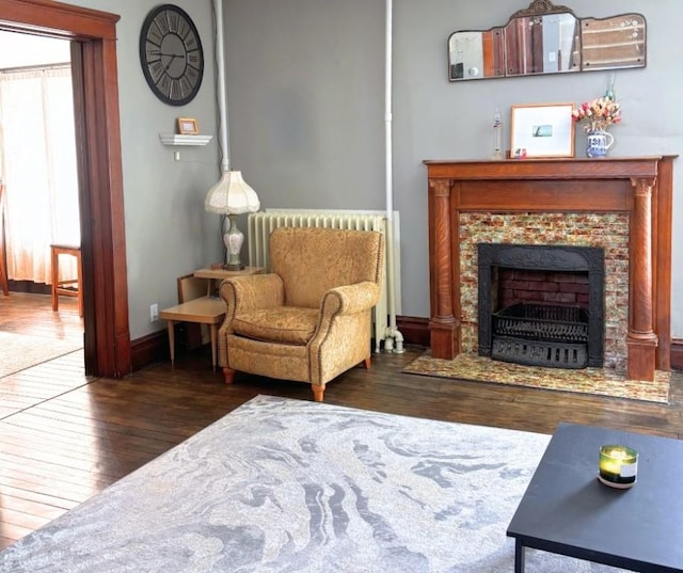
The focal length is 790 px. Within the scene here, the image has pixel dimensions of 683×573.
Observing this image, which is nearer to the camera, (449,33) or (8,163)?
(449,33)

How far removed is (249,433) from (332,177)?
229cm

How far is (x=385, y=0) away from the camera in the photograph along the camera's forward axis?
5156mm

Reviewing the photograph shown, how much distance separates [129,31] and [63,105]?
2.52 m

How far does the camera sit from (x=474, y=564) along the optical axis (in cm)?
258

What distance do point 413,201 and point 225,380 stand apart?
5.68 ft

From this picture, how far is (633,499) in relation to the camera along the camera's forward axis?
225cm

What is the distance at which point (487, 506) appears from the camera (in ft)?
9.80

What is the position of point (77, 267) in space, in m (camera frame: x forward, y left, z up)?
(7.02, 2.35, 0.17)

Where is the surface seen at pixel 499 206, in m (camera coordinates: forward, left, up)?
(4.92, -0.99, 0.50)

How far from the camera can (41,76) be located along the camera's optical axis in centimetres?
711

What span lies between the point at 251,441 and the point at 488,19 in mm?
2966

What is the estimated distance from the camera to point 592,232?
15.5ft

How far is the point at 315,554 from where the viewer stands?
268 cm

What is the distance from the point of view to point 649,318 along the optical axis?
4.53 m

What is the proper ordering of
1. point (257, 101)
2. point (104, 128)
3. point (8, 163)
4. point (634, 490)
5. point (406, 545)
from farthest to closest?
point (8, 163) > point (257, 101) > point (104, 128) > point (406, 545) > point (634, 490)

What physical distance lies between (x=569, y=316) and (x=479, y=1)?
6.70 ft

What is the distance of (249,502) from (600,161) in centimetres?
276

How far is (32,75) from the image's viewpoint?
714 centimetres

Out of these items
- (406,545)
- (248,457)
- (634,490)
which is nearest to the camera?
(634,490)

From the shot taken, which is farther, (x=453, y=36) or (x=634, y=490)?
(x=453, y=36)

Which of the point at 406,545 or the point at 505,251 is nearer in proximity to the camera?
the point at 406,545

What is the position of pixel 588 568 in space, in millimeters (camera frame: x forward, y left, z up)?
(2564, -801, -913)
